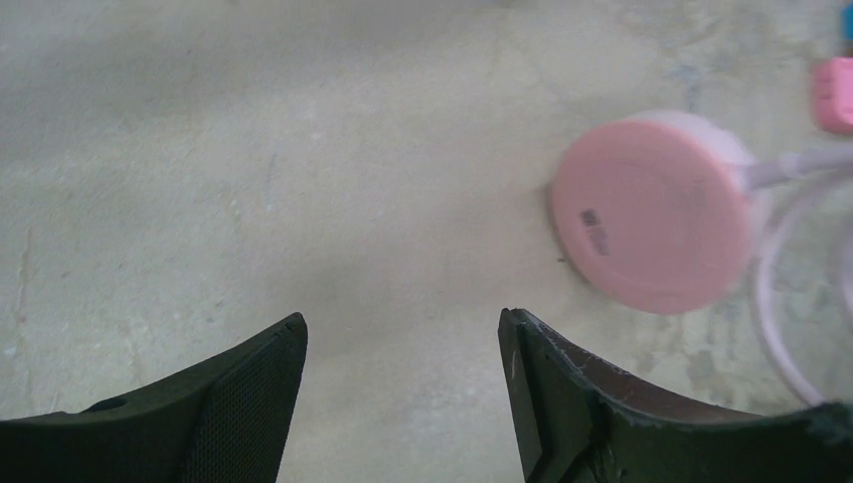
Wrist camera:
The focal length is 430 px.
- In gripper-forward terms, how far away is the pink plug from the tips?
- 23.5 centimeters
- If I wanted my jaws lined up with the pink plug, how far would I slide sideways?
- right: 31.6 centimeters
